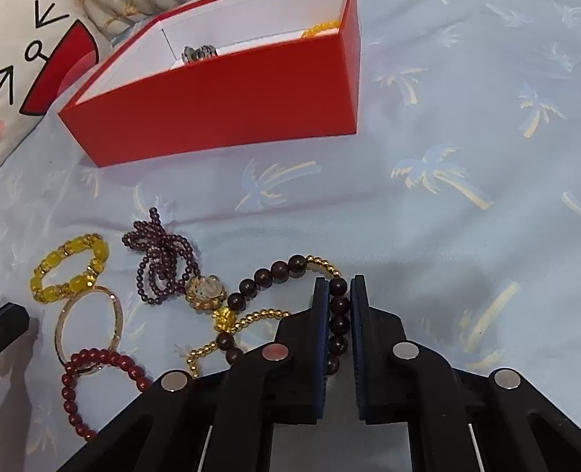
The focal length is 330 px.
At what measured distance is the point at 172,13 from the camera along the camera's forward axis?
292mm

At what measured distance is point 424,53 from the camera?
215 millimetres

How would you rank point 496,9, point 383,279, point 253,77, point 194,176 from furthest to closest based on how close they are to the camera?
point 496,9 → point 194,176 → point 253,77 → point 383,279

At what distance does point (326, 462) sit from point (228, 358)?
5.7 centimetres

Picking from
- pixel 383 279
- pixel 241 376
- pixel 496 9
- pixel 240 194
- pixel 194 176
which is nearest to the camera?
pixel 241 376

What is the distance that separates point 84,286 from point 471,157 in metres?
0.24

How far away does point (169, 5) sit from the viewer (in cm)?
45.7

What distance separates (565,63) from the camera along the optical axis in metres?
0.17

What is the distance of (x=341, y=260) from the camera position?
14.3 centimetres

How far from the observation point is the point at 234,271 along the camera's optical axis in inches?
6.13

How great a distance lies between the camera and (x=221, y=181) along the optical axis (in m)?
0.19

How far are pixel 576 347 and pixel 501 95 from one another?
16.8 cm

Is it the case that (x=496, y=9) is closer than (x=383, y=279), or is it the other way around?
(x=383, y=279)

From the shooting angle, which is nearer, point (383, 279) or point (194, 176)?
point (383, 279)

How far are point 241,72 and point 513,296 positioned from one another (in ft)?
0.56

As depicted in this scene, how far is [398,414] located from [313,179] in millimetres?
133

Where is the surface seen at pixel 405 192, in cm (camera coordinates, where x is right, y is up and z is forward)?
(5.6, 2.1, 15.3)

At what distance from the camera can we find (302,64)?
0.15 meters

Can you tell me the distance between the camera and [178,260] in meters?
0.17

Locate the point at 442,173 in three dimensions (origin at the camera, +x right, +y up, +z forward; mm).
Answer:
(77, 32, 153)

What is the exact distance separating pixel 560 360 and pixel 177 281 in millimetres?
179

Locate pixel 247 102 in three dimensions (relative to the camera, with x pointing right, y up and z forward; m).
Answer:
(-0.027, 0.075, 0.176)

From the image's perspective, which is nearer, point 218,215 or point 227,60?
point 227,60
